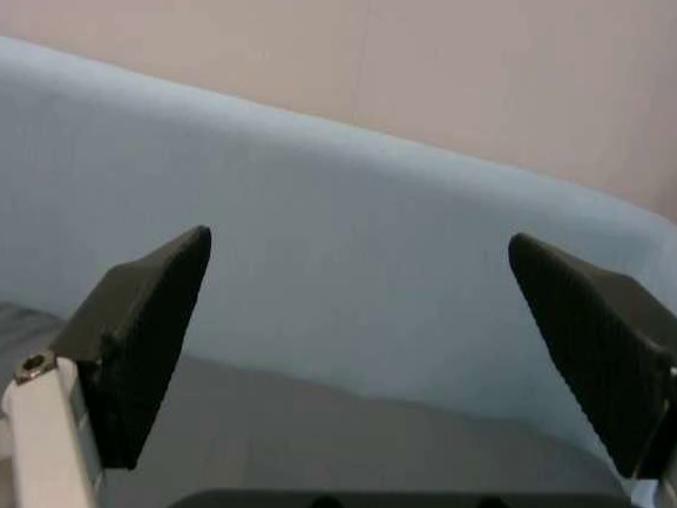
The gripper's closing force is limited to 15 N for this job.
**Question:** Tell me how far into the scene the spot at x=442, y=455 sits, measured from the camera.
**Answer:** 64.6 centimeters.

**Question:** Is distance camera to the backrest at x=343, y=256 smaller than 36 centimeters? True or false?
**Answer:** False.

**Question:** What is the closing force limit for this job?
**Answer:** 15 N

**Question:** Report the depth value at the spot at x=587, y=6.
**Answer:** 71.5 centimeters.

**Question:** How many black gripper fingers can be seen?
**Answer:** There are two black gripper fingers.

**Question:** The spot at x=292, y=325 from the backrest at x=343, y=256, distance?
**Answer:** 14.0 centimeters.

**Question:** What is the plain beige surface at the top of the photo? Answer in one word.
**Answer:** Wall

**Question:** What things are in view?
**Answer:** Gripper fingers, light blue padded surface, grey fabric, beige wall

